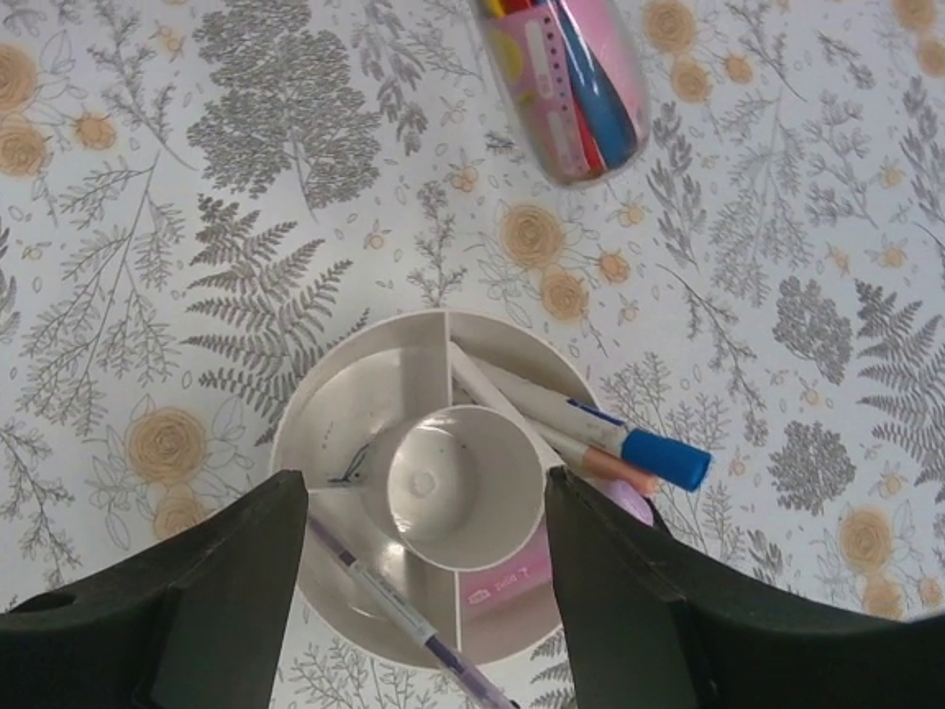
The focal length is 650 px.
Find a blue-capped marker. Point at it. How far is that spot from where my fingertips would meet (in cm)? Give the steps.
Where the fingertips would meet: pixel (424, 484), depth ≈ 14.9 cm
Blue-capped marker: pixel (627, 447), depth ≈ 25.9 cm
Ahead = object depth - fingertip depth = 25.9 - 14.9 = 11.0 cm
Right of the fingertips ≈ 8.1 cm
Down from the fingertips ≈ -0.1 cm
Straight-line distance = sqrt(ahead^2 + right^2 + down^2) = sqrt(11.0^2 + 8.1^2 + (-0.1)^2) = 13.7 cm
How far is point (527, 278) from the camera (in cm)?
38.3
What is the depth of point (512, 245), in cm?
38.4
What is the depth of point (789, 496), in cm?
40.1
